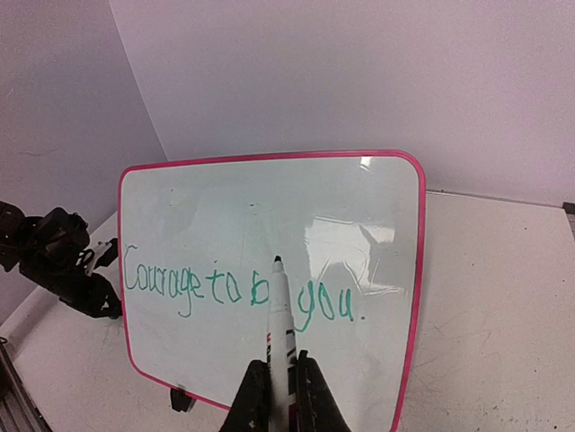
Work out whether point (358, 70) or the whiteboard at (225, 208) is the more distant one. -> Point (358, 70).
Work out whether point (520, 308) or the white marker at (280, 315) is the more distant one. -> Point (520, 308).
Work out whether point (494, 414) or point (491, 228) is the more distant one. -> Point (491, 228).
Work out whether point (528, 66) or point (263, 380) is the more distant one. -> Point (528, 66).
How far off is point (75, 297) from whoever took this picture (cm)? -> 39.8 centimeters.
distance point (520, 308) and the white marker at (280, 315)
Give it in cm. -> 40.9 centimeters.
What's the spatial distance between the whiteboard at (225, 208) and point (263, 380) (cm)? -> 22.9 centimeters.
